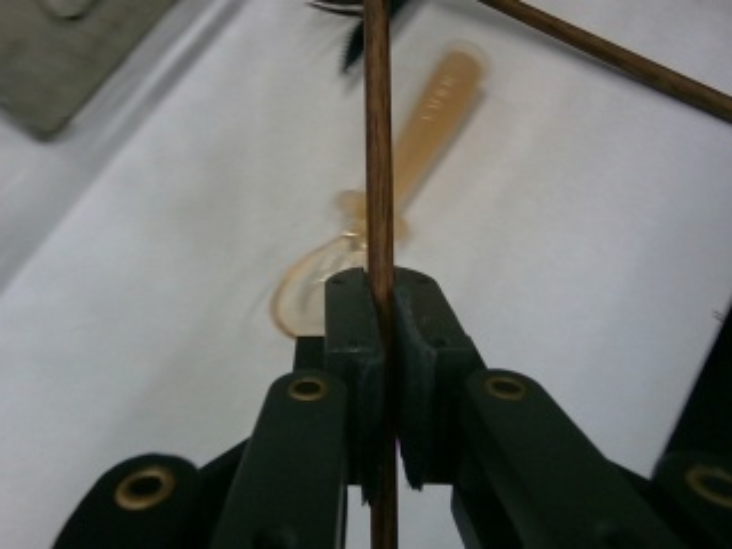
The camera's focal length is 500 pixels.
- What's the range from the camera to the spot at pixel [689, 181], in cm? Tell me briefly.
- From the lens, the spot at pixel [689, 181] is about 19.3 centimetres away.
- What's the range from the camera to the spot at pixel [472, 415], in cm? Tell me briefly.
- From the lens, the spot at pixel [472, 415] is about 6.9 centimetres away.
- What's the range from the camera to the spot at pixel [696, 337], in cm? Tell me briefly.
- From the lens, the spot at pixel [696, 337] is about 17.5 centimetres away.
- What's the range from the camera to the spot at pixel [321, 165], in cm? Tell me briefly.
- From the lens, the spot at pixel [321, 165] is about 19.1 centimetres away.
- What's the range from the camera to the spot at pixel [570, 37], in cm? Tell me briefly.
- From the lens, the spot at pixel [570, 37] is about 20.6 centimetres away.
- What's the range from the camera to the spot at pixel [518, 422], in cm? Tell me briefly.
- From the lens, the spot at pixel [518, 422] is about 6.5 centimetres away.
